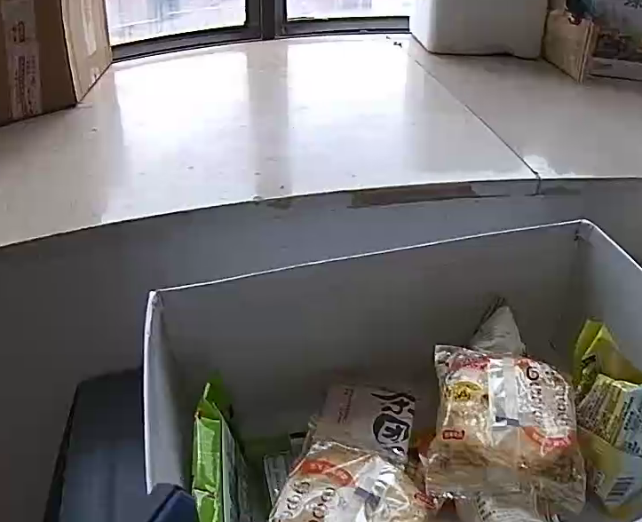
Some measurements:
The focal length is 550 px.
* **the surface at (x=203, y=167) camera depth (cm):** 41
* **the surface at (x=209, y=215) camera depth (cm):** 36
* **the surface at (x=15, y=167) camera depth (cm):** 47
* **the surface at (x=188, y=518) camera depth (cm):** 10
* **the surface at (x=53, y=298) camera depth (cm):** 37
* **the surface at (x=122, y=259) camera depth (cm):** 37
